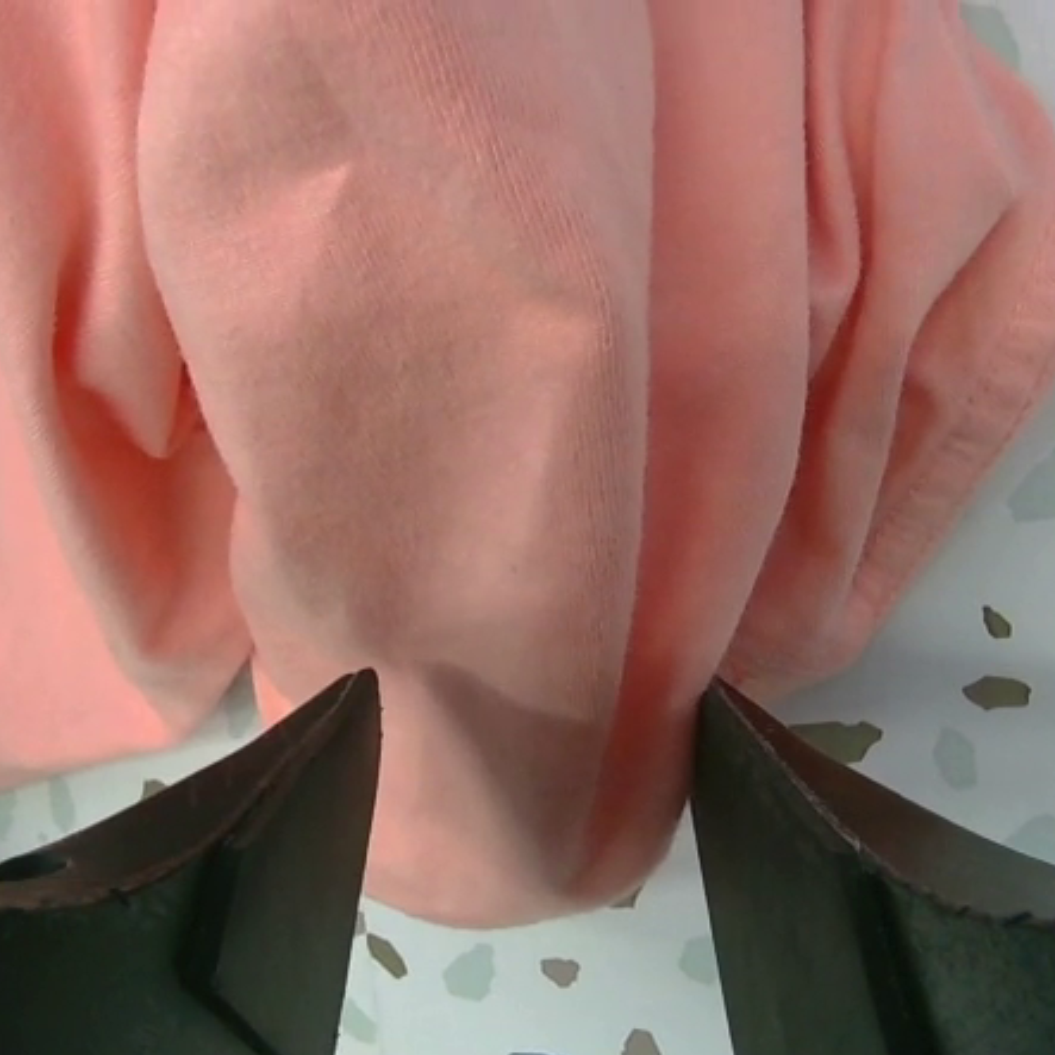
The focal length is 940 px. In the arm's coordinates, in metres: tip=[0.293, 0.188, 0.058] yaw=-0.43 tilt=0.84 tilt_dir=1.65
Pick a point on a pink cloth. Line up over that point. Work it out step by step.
Pink cloth: pixel (548, 363)
Going straight down, the gripper lands at: (529, 699)
Offset right in the picture ~ 0.021 m
Offset up in the picture ~ 0.050 m
Picture right, in the arm's axes = (cos(yaw), sin(yaw)) = (cos(-0.43), sin(-0.43)) = (0.909, -0.417)
Picture up, in the arm's axes = (-sin(yaw), cos(yaw)) = (0.417, 0.909)
Move = offset right * picture right + offset up * picture up = 0.021 * (0.909, -0.417) + 0.050 * (0.417, 0.909) = (0.040, 0.037) m
New position = tip + move = (0.293, 0.188) + (0.040, 0.037) = (0.333, 0.225) m
Distance to move = sqrt(0.040**2 + 0.037**2) = 0.054 m
Lined up already (within 0.02 m)? 0.054 >= 0.02, so no
